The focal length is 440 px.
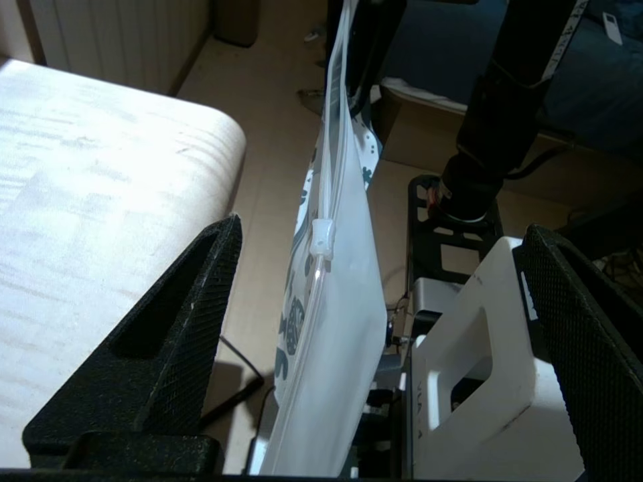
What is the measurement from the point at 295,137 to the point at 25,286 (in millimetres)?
1372

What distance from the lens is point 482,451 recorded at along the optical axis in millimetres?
311

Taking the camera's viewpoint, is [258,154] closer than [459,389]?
No

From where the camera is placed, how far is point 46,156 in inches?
13.48

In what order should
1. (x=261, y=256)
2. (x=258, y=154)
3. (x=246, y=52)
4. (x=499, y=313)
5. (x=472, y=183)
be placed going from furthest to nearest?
1. (x=246, y=52)
2. (x=258, y=154)
3. (x=261, y=256)
4. (x=472, y=183)
5. (x=499, y=313)

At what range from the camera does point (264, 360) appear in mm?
1041

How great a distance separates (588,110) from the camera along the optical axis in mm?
1339

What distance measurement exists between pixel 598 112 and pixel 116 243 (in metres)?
1.51

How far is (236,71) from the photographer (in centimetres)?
175.9

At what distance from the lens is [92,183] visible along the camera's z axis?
1.099ft

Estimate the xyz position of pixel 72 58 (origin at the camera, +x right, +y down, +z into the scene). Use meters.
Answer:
(-0.483, -0.356, 0.882)

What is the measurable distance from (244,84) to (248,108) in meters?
0.15

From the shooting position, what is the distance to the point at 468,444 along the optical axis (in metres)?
0.33

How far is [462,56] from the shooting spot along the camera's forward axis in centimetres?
123.7

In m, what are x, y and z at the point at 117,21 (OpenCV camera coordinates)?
(-0.467, -0.507, 1.037)

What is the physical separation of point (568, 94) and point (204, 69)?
4.285 feet

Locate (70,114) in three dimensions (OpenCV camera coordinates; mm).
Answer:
(-208, -105, 376)

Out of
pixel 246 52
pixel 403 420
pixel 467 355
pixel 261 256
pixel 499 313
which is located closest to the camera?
pixel 499 313

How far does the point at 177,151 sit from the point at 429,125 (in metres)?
1.20

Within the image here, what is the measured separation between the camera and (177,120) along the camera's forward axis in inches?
15.78

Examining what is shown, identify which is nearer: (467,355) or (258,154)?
(467,355)

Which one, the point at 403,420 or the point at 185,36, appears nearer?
the point at 403,420

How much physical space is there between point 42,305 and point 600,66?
154.6 cm
